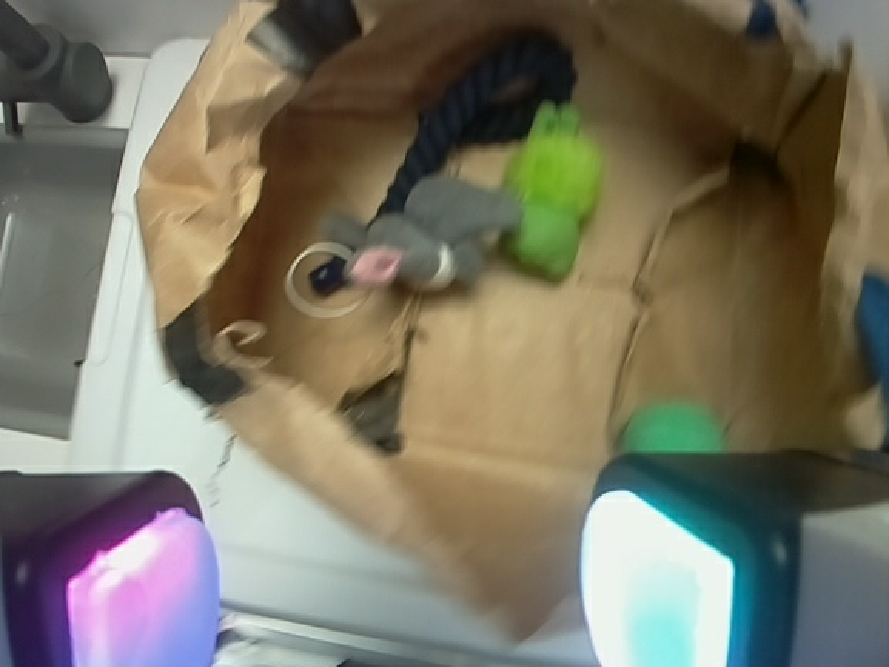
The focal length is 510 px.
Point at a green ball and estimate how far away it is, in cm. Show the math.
Position in the image: (664, 425)
Endpoints: (626, 427), (721, 427)
Span in pixels = 721 − 626 = 95 px
Physical span ≈ 3.9 cm
Distance = focal length × physical span ÷ span in pixels = 510 × 3.9 ÷ 95 = 20.9 cm
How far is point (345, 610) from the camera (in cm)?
24.5
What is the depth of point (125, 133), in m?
0.296
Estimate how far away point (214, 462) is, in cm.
25.8
